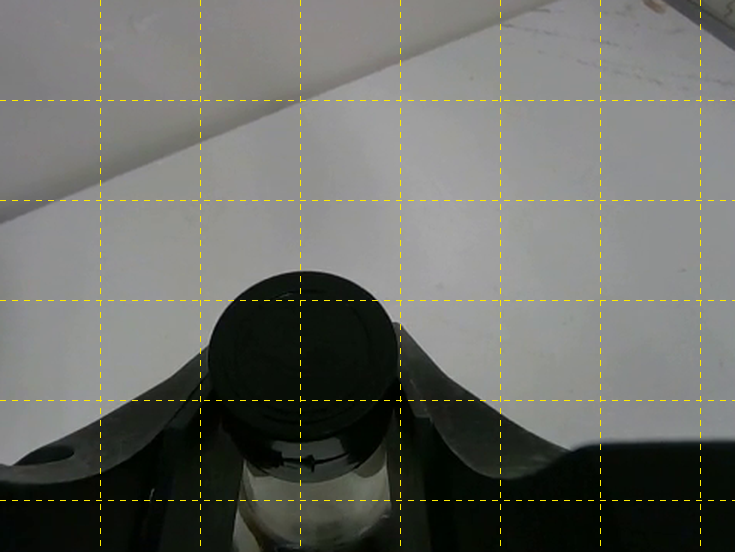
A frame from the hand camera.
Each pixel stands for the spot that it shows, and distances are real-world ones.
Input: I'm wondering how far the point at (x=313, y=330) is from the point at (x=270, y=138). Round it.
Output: 45 cm
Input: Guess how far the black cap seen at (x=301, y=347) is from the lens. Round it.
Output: 11 cm
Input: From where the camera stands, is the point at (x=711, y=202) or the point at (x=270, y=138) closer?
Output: The point at (x=711, y=202)
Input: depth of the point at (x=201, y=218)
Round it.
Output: 49 cm
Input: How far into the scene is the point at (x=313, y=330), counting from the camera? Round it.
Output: 11 cm
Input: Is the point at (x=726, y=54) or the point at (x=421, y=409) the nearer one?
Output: The point at (x=421, y=409)
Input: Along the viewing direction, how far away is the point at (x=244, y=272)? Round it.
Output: 45 cm
